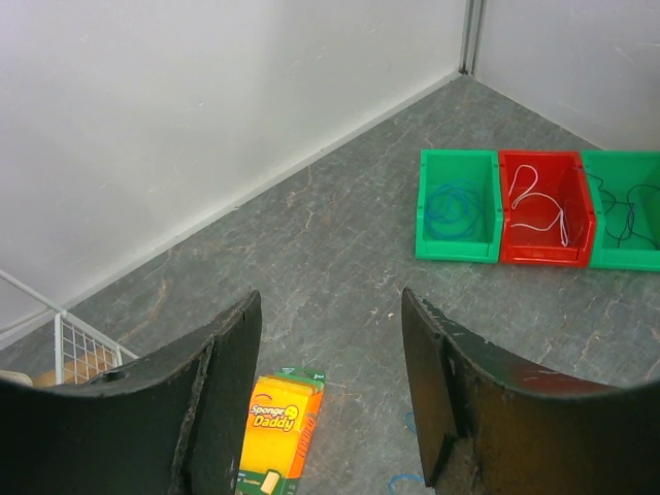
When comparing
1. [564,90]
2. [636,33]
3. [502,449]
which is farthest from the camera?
[564,90]

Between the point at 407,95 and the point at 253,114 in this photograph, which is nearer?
the point at 253,114

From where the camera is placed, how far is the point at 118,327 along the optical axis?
2.148 feet

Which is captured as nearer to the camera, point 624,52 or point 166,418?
point 166,418

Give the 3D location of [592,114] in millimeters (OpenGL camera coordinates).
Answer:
(480, 250, -750)

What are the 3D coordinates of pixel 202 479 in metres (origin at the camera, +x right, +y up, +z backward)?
(-0.028, -0.048, -0.084)

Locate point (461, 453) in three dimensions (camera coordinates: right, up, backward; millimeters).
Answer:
(25, -42, -81)

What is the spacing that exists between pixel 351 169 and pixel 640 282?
0.497m

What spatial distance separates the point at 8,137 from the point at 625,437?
67.4cm

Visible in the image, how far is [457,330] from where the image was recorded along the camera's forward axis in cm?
10.7

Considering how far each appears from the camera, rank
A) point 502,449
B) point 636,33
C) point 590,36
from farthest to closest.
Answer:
point 590,36
point 636,33
point 502,449

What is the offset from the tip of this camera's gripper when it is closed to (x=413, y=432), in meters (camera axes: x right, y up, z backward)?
(0.099, -0.212, -0.356)

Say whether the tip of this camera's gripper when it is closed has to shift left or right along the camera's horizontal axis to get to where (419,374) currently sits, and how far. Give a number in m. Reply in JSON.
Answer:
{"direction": "right", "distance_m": 0.027}

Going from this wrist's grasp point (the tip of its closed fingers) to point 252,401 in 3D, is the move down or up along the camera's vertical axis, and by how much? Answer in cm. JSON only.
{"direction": "down", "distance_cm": 16.6}

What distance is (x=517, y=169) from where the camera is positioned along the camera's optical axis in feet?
2.140

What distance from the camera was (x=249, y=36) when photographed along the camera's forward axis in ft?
2.003

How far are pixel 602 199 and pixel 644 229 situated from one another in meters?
0.074

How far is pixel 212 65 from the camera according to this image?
60.7 centimetres

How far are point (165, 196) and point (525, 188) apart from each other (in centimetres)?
61.3

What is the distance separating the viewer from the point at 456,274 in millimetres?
620

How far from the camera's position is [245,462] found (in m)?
0.451

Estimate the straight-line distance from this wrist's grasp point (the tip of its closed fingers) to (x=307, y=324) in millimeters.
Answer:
471

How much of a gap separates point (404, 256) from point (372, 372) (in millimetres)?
195

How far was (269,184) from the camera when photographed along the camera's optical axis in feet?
2.586

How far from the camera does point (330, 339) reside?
1.935 feet

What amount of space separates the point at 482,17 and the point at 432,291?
60.6 centimetres

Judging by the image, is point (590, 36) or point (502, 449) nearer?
point (502, 449)
